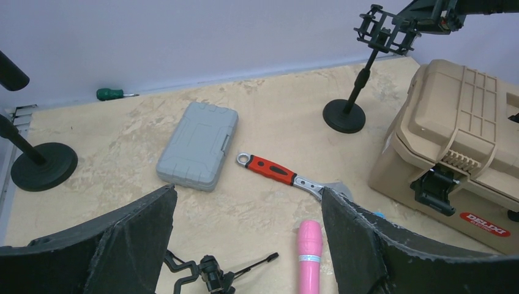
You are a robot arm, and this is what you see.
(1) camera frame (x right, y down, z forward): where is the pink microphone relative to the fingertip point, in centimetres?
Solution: (8.9, 12.4, 30.4)
